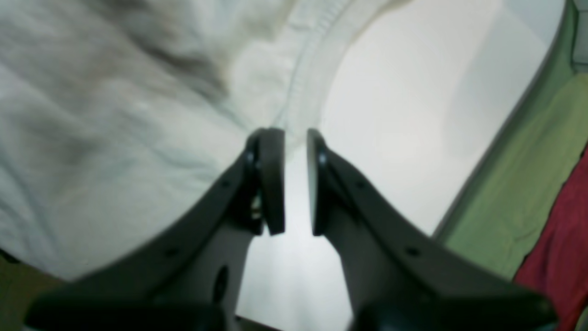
Can you tell how far the spot at (x=551, y=226) is from the camera?
a: 57.0 centimetres b: 14.9 centimetres c: 36.5 centimetres d: 23.3 centimetres
c: 36.5 centimetres
Report the depth value at the spot at (x=132, y=151).
a: 26.4 centimetres b: 47.9 centimetres c: 14.6 centimetres
c: 14.6 centimetres
I'd like the distance from the camera to the spot at (x=469, y=173).
a: 17.5 centimetres b: 39.2 centimetres c: 11.7 centimetres d: 26.2 centimetres
d: 26.2 centimetres
Of the spot at (x=502, y=250) and the spot at (x=375, y=69), which lies nearer to the camera?
a: the spot at (x=502, y=250) b: the spot at (x=375, y=69)
b: the spot at (x=375, y=69)
